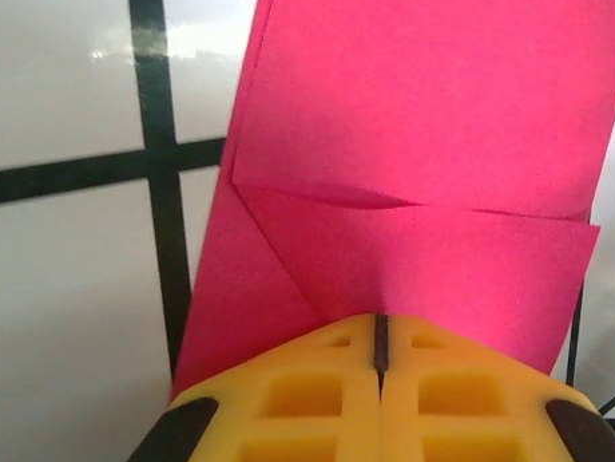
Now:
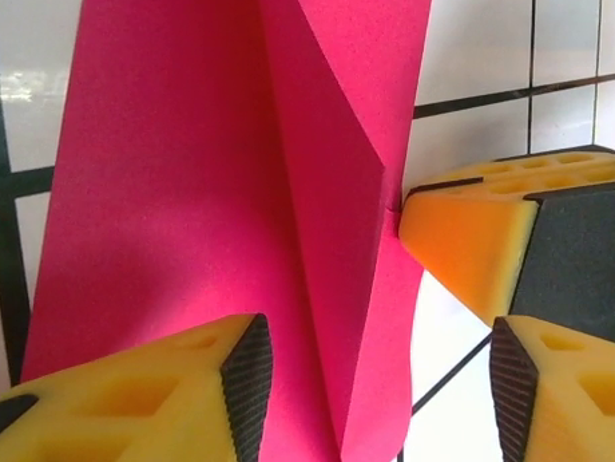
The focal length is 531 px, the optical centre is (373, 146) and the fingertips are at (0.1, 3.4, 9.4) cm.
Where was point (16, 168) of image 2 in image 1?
[181, 138]
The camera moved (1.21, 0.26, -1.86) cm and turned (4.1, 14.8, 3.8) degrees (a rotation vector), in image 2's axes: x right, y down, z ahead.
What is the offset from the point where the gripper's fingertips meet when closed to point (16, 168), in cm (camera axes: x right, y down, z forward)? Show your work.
In image 1: (181, 138)
Lens distortion: small
Corrected for the turn = (181, 138) rotated by (-4.1, -14.8, -3.8) degrees = (6, 197)
Shift in y = 197 - 168 = 29 px
Pixels from centre = 197 - 146 = 51 px
Depth = (focal length * move down - pixels from centre * move ahead) / shift = (531 * 0.26 - 51 * (-1.86)) / 29 = (138.06 - (-94.86)) / 29 = 232.92 / 29 = 8.0 cm
Right of the camera = (x - centre x) * depth / focal length = (16 - 373) * 8.0 / 531 = -5.4 cm
Down from the camera = (y - centre y) * depth / focal length = (168 - 146) * 8.0 / 531 = 0.3 cm
From the fingertips = (right, down, depth) - fingertips = (-5.4, 0.3, 8.0) - (0.1, 3.4, 9.4) = (-5.5, -3.1, -1.4) cm
If I closed now, would that point be between the fingertips? no
